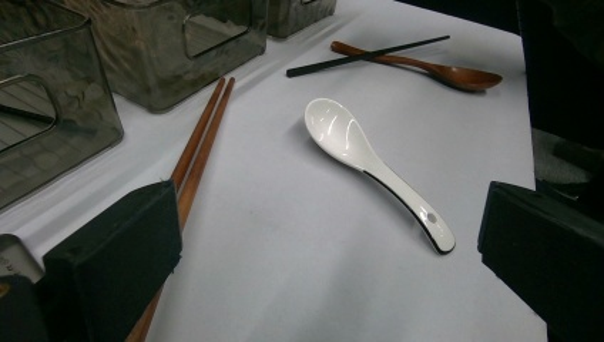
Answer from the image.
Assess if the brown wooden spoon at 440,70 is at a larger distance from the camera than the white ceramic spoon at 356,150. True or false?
true
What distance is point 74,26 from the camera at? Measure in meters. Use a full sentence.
The distance between the lens and point 74,26 is 0.151 meters.
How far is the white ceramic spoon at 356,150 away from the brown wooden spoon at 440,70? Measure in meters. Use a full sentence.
The actual distance between the white ceramic spoon at 356,150 and the brown wooden spoon at 440,70 is close to 0.180 meters.
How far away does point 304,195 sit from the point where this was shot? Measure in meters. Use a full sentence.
The depth at point 304,195 is 0.196 meters.
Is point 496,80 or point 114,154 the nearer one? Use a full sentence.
Between point 496,80 and point 114,154, the lens is nearest to point 114,154.
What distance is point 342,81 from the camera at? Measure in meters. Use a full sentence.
The range from the camera to point 342,81 is 0.304 meters.
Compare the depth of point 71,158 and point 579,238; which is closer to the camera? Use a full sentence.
Weighing point 71,158 against point 579,238 for camera distance, the nearer is point 579,238.
